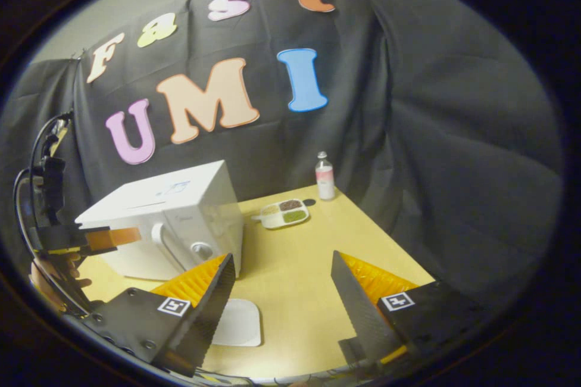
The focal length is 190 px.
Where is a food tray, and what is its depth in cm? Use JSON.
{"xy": [284, 213], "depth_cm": 63.3}
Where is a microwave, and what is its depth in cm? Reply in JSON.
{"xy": [166, 220], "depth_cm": 30.1}
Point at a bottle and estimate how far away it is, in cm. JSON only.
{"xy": [324, 176], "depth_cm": 62.0}
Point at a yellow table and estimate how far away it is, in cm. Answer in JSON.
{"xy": [309, 274], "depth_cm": 37.4}
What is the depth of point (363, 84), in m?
0.64
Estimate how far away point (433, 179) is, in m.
0.57
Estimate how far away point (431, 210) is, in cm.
60.4
